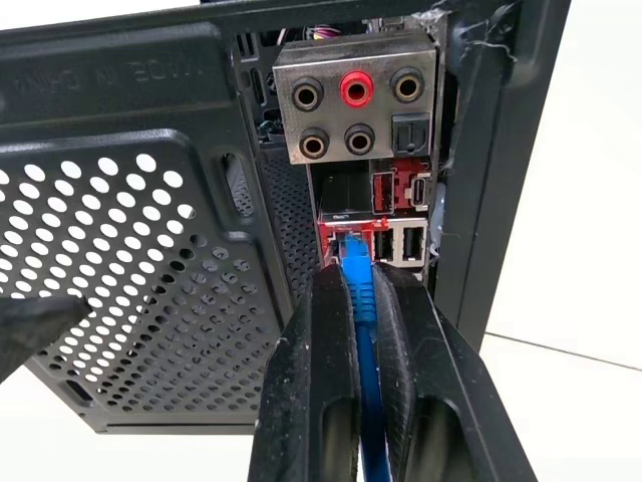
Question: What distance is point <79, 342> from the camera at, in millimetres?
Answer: 159

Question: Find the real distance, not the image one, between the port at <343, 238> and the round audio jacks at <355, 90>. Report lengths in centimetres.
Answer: 4.3

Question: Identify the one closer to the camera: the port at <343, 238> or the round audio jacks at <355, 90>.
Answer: round audio jacks

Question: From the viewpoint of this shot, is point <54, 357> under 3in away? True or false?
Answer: False

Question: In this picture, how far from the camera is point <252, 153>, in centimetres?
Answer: 10.4

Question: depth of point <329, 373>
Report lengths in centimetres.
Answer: 6.1

